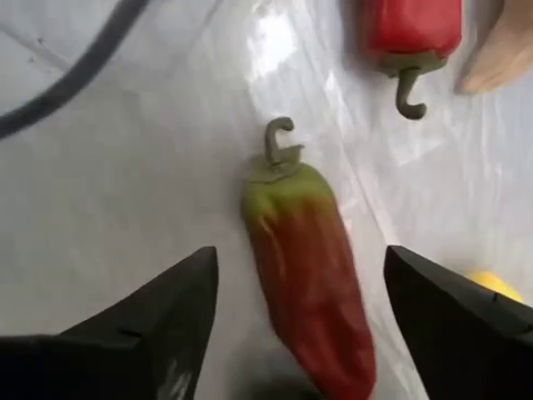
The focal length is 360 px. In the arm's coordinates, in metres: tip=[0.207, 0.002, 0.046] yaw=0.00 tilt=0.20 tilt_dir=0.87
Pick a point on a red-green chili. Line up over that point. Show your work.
Red-green chili: at (307, 278)
Going straight down, the gripper lands at: (281, 231)
Offset right in the picture ≈ 0.010 m
Offset up in the picture ≈ -0.020 m
Picture right, in the arm's axes = (cos(yaw), sin(yaw)) = (cos(0.00), sin(0.00)) = (1.000, 0.000)
Picture up, in the arm's axes = (-sin(yaw), cos(yaw)) = (0.000, 1.000)
Move = offset right · picture right + offset up · picture up = 0.010 · (1.000, 0.000) + (-0.020) · (0.000, 1.000) = (0.010, -0.020) m
Goal = tip + move = (0.207, 0.002) + (0.010, -0.020) = (0.217, -0.018) m
Length of the move = √(0.010² + (-0.020)²) = 0.022 m
Lined up already (within 0.02 m)? 0.022 ≥ 0.02, so no
